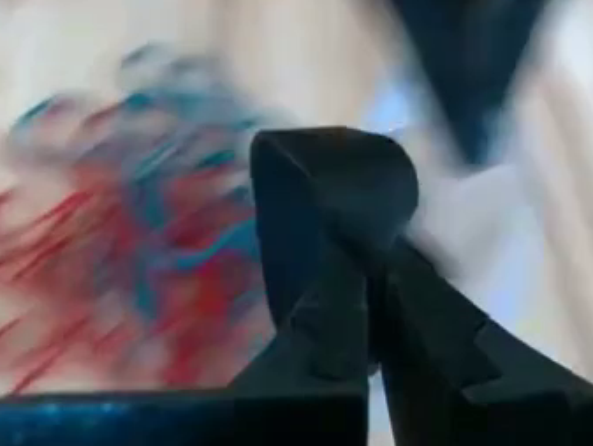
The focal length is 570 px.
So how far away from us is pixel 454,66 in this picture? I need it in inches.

~6.2 in

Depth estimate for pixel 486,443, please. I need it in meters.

~0.054 m

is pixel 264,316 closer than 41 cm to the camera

yes

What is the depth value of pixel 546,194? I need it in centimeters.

~39.0 cm

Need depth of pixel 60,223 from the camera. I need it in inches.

~11.5 in

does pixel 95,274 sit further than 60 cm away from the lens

no

